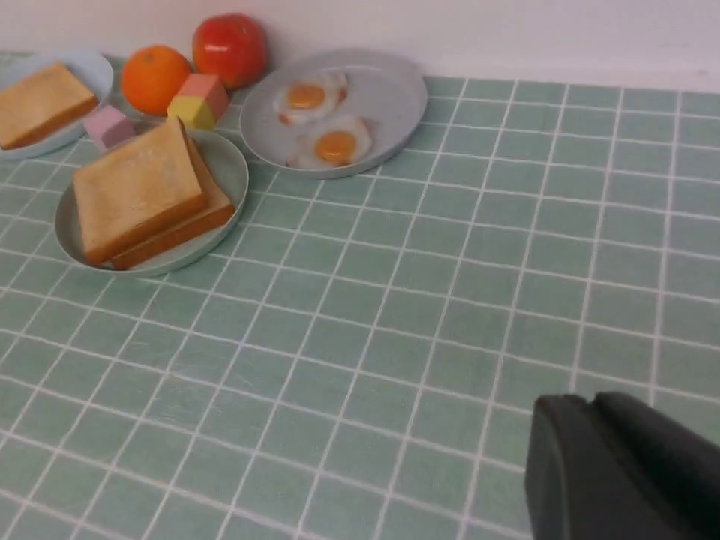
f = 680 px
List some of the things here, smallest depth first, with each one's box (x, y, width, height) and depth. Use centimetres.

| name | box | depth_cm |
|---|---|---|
| bread slice | [112, 140, 124, 129] | 60.3 |
| bread slice | [73, 118, 135, 148] | 60.7 |
| fried egg | [286, 114, 87, 56] | 65.2 |
| gray plate | [54, 130, 195, 147] | 66.3 |
| yellow block | [167, 95, 48, 35] | 68.6 |
| gray plate | [240, 49, 188, 130] | 69.7 |
| pink block | [83, 105, 52, 47] | 70.1 |
| red apple | [193, 14, 75, 76] | 70.1 |
| fried egg | [274, 70, 74, 55] | 70.5 |
| pink block | [178, 73, 51, 49] | 70.5 |
| orange fruit | [121, 45, 70, 71] | 71.7 |

